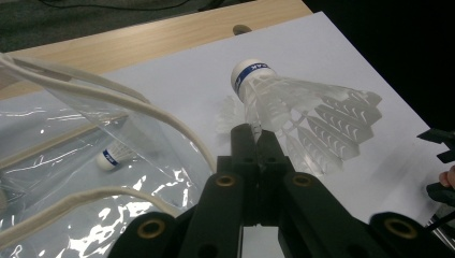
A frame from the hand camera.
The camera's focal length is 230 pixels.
Prompt: Quick one: is the white shuttlecock at column 117, row 153 under 1.2 centimetres wide?
Response: Nope

Prompt: The white shuttlecock at column 117, row 153 is how far from the camera in centimetres? Roughly is fine. Say it as you would aloud.
Response: Thirty centimetres

